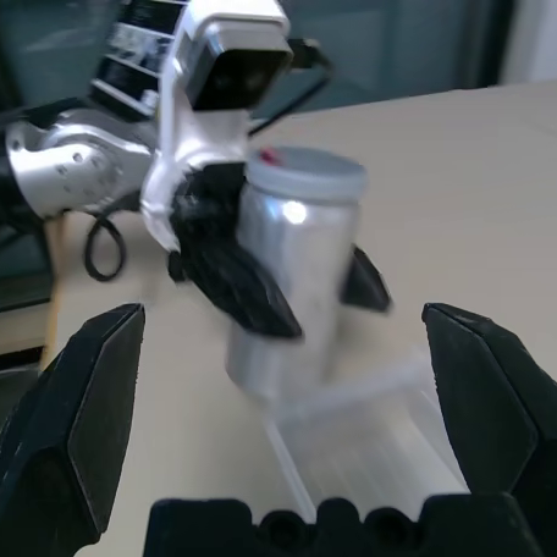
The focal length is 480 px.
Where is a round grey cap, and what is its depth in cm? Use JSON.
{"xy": [303, 174], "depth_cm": 18.4}
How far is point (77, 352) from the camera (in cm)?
9.3
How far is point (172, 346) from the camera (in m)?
0.324
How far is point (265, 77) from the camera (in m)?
0.213
